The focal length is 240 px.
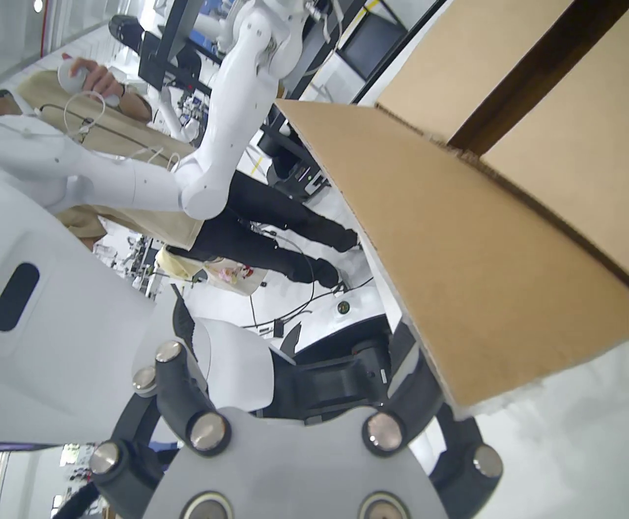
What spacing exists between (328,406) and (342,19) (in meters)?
1.089

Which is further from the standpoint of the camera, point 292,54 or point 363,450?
point 292,54

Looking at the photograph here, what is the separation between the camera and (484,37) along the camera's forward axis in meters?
0.178

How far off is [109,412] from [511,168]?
48.9 centimetres

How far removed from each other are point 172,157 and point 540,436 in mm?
974

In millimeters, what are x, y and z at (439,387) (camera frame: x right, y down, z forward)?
(39, 37, 69)

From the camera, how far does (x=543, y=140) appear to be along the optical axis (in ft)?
0.435

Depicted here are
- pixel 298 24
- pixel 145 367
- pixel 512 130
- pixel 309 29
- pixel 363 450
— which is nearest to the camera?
pixel 363 450

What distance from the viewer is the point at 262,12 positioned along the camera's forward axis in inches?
12.84

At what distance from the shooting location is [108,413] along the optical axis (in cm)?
29.8

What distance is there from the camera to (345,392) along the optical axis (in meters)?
0.725

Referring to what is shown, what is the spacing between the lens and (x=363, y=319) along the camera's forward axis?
73.2 cm

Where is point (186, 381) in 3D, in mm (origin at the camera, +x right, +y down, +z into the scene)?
(-37, 36, 72)

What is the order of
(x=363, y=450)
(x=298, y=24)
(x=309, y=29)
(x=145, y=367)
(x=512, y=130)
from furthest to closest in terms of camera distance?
(x=309, y=29) → (x=298, y=24) → (x=512, y=130) → (x=145, y=367) → (x=363, y=450)

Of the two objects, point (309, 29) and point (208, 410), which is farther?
point (309, 29)

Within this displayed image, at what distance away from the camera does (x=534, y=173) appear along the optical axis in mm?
134

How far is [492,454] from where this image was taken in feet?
0.202

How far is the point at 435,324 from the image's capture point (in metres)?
0.079

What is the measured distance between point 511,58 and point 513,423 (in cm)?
32.9

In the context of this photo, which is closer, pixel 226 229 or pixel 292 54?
pixel 292 54

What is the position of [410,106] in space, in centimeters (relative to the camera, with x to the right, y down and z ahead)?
(10.3, -15.3, 22.4)

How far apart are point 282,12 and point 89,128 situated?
630 mm

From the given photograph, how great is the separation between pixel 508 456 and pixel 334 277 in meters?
1.012
